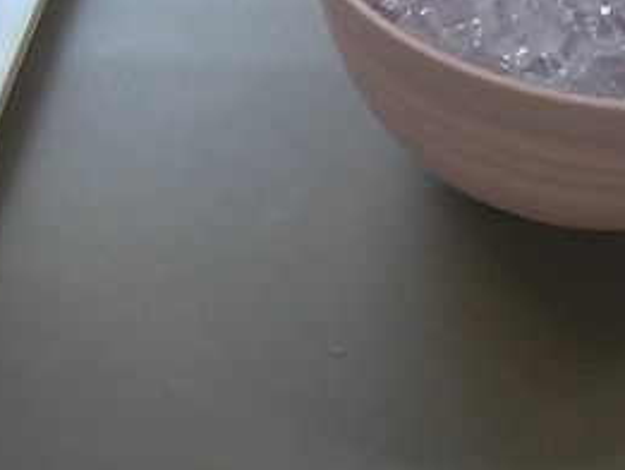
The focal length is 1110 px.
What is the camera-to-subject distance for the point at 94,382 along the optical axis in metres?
0.354

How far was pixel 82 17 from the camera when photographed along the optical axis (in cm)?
47.4

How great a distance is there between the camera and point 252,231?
395 mm

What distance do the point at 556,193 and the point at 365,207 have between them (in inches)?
3.17

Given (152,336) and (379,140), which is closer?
(152,336)

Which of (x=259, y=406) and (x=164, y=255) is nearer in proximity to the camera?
(x=259, y=406)

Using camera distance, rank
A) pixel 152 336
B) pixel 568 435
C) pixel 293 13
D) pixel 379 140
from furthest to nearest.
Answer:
pixel 293 13 > pixel 379 140 > pixel 152 336 > pixel 568 435

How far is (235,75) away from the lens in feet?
1.475

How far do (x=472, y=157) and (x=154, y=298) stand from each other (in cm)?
11.6

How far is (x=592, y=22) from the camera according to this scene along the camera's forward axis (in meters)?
0.377

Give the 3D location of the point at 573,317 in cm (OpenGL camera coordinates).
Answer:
(8.6, -2.7, -36.8)

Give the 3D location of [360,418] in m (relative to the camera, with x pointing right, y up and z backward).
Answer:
(0.015, -0.056, -0.345)

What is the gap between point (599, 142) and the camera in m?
0.318

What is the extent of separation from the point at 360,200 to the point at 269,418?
0.096 meters

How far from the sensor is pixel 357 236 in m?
0.393

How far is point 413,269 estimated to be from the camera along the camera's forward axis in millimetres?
383

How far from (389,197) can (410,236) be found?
0.020 m

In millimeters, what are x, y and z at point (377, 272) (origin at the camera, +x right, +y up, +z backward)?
(22, -13, -382)

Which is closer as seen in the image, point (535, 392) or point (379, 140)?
point (535, 392)

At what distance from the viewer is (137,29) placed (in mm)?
469

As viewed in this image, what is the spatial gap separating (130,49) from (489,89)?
7.65 inches

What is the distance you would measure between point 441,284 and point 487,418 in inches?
2.11

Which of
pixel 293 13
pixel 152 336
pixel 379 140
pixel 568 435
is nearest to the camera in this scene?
pixel 568 435
